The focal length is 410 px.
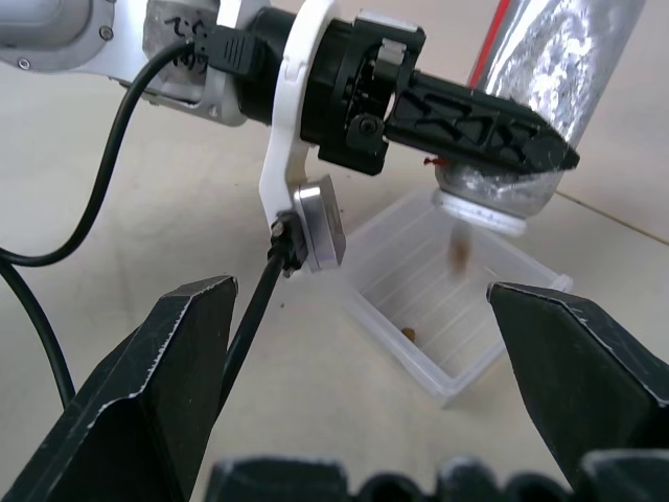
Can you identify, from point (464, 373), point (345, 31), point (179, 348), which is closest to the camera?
point (179, 348)

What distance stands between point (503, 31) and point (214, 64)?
0.364 feet

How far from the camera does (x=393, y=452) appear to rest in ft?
0.650

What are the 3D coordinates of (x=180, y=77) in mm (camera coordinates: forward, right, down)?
(170, -61, -71)

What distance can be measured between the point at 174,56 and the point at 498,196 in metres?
0.138

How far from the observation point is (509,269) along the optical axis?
0.257 m

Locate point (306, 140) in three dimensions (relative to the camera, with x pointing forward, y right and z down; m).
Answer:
(0.162, -0.008, -0.043)

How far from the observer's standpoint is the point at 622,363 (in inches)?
2.46

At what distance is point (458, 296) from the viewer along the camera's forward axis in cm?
24.9

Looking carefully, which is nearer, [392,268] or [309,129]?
[309,129]

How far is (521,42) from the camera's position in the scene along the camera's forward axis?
0.509 ft

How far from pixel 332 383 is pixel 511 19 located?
18.7cm

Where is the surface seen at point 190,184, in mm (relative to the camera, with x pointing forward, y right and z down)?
(343, -114, -55)

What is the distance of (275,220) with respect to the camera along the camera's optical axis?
0.536 feet

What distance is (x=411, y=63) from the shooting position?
146 mm

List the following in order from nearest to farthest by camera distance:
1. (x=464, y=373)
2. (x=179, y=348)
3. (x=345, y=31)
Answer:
(x=179, y=348), (x=345, y=31), (x=464, y=373)

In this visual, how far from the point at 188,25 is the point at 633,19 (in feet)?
0.560

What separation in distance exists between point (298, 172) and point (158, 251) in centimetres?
17.5

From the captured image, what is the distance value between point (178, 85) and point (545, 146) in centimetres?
14.7

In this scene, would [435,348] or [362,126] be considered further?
[435,348]

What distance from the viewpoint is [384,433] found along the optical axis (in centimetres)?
20.4

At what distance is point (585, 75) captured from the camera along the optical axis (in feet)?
0.499

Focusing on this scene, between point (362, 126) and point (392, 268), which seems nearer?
point (362, 126)
